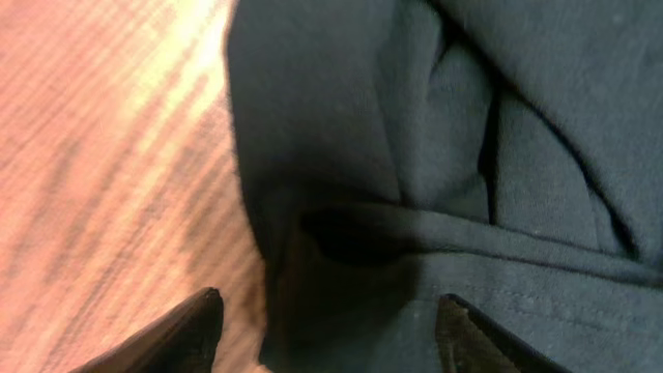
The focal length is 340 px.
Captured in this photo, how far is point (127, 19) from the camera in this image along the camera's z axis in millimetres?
133

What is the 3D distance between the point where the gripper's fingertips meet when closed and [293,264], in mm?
20

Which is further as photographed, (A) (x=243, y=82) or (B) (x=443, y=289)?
(A) (x=243, y=82)

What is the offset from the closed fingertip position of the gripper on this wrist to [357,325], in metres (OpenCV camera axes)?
(0.009, 0.011, 0.013)

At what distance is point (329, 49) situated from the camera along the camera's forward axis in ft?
0.397

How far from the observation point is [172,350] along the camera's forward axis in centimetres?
6.6

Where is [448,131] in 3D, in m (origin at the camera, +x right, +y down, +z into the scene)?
(0.042, -0.020, 0.122)

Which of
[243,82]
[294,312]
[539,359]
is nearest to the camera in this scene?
[539,359]

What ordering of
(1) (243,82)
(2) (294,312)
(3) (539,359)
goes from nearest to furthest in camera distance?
(3) (539,359) → (2) (294,312) → (1) (243,82)

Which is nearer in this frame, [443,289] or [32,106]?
[443,289]

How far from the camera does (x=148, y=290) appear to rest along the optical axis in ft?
0.475

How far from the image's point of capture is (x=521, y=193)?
0.116 meters

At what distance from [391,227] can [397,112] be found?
0.040 meters

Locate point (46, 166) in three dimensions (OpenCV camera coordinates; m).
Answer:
(-0.120, -0.009, 0.140)

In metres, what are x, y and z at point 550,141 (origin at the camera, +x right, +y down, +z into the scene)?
(0.074, -0.016, 0.113)

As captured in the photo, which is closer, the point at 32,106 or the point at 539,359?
the point at 539,359

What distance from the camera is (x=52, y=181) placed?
5.54 inches

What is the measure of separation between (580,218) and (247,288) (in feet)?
0.426

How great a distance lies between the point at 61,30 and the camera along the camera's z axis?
13.4cm

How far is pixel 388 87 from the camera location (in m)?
0.119

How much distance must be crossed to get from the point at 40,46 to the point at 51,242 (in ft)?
0.268

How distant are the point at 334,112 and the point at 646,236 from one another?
4.65 inches

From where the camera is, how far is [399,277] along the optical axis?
0.359 feet

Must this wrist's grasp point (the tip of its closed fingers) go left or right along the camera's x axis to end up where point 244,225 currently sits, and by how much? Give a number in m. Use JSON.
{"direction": "left", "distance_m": 0.036}

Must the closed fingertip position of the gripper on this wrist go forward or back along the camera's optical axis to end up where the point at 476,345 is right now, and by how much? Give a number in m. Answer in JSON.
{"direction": "back", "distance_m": 0.024}

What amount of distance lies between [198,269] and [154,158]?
0.050 m
